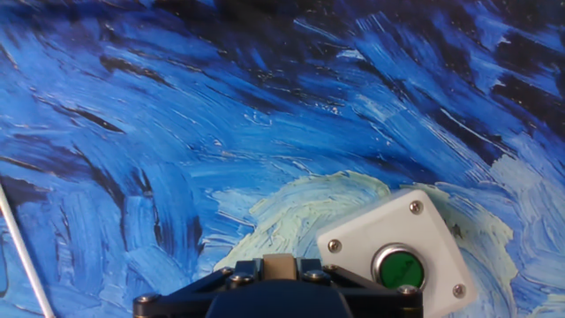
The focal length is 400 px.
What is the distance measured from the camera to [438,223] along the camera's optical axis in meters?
0.223

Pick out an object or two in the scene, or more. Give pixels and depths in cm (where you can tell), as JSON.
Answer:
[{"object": "tiny tan small block", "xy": [278, 264]}, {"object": "green button", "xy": [399, 263], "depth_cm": 20.9}]

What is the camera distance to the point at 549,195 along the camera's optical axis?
287 millimetres

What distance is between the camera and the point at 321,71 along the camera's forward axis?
30.5cm

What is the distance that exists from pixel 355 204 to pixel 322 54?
4.59 inches

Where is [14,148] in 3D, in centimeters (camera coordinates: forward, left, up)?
(31.6, 21.3, 0.5)

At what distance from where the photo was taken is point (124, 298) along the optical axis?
0.981ft

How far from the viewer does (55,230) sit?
0.308 m

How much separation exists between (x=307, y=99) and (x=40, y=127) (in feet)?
0.694

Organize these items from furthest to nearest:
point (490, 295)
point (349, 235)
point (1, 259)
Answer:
point (1, 259) > point (490, 295) > point (349, 235)

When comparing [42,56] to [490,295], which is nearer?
[490,295]

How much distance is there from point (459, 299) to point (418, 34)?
190mm

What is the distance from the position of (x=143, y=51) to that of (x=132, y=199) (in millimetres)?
115

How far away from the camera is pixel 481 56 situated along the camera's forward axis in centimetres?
29.9

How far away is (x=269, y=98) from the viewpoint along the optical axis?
30.5cm

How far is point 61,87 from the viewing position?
31.7 cm

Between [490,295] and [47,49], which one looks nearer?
[490,295]

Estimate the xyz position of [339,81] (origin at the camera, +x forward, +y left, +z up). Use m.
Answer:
(0.303, -0.041, 0.056)
